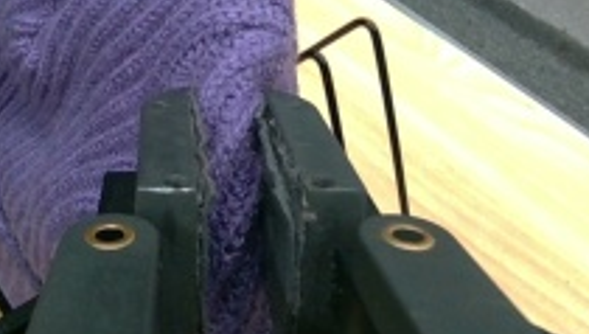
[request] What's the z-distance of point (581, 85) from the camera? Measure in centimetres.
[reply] About 129.5 cm
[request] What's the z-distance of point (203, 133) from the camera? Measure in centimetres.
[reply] About 9.9 cm
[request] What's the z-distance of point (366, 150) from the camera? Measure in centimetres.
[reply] About 41.4 cm
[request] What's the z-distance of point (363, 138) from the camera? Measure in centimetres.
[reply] About 41.9 cm
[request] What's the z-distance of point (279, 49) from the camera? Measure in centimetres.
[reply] About 12.0 cm
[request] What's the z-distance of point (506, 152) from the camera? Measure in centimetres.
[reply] About 43.2 cm
